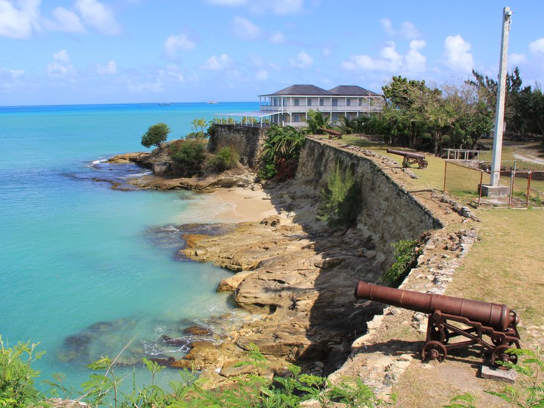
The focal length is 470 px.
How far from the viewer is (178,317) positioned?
15.4m

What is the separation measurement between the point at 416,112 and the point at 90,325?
2122 centimetres

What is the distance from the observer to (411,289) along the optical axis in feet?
31.1

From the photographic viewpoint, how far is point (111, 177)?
45.2m

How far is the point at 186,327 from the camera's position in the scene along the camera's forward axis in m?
14.5

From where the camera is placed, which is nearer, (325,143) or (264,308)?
(264,308)

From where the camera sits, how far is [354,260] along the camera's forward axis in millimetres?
17185

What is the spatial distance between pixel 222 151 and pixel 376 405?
33920 mm

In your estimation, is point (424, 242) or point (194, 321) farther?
point (194, 321)

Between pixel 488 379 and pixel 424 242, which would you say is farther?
pixel 424 242

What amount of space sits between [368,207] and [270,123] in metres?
21.4

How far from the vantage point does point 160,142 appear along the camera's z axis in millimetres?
52610

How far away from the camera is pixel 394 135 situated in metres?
32.2

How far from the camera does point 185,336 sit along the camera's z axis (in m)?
13.9

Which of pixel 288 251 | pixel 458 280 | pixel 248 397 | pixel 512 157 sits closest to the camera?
pixel 248 397

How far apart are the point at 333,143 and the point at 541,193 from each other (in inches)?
622

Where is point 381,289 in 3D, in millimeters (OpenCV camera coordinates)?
(1660, 1292, 7127)

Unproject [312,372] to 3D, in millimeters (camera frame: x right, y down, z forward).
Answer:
(960, 3967, 11065)

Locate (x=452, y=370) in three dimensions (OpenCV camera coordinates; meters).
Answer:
(2.63, 2.42, 6.81)

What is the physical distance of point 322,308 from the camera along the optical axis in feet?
46.3

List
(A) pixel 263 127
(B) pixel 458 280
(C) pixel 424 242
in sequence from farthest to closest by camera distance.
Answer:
(A) pixel 263 127
(C) pixel 424 242
(B) pixel 458 280

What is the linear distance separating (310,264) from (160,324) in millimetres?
5791

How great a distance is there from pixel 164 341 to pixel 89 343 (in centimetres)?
230
